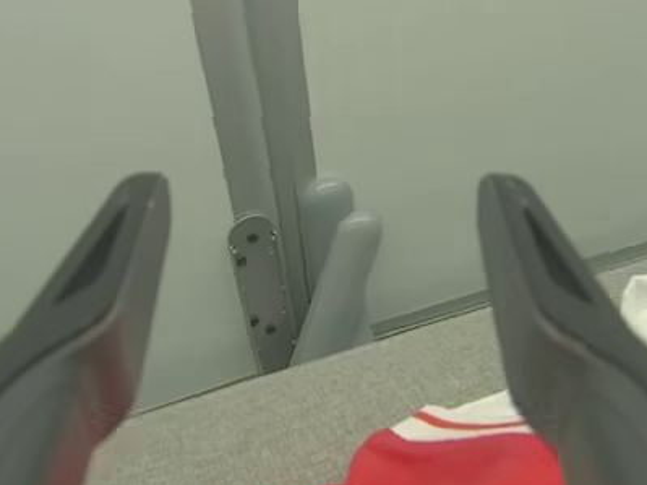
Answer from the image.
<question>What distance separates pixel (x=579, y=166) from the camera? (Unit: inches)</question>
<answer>25.5 in.</answer>
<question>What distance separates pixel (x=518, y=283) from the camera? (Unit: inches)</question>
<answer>3.5 in.</answer>
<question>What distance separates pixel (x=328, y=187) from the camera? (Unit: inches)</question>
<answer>23.1 in.</answer>
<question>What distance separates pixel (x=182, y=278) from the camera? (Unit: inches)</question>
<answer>23.1 in.</answer>
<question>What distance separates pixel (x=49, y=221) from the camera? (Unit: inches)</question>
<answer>20.4 in.</answer>
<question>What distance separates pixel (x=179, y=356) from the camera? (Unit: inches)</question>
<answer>24.7 in.</answer>
